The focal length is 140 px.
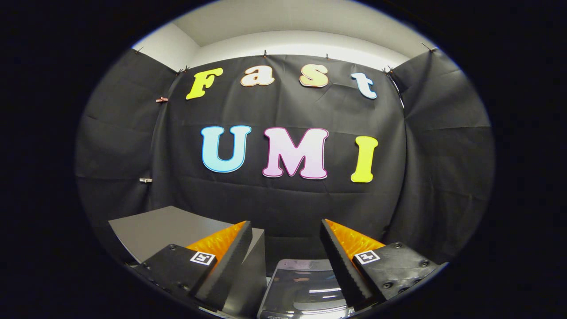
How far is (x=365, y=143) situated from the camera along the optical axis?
2.492 feet

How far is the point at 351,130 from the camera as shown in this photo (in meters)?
0.76

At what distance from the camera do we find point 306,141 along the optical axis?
2.539 ft

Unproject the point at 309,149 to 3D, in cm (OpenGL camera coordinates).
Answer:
(12.2, 8.1, -77.4)

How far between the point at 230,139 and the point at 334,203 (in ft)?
2.44

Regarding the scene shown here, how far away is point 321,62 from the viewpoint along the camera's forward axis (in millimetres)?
761

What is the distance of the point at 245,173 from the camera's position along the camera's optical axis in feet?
2.58

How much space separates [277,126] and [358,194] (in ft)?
2.17

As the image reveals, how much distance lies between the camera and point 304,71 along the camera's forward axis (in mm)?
769

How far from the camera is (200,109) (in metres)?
0.79

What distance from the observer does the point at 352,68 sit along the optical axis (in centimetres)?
75.0

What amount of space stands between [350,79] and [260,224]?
125.2 centimetres

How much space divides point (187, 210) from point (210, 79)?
3.752 feet

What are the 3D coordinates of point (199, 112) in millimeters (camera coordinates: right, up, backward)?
(-612, 403, -792)

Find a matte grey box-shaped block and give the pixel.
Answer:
(168, 227)
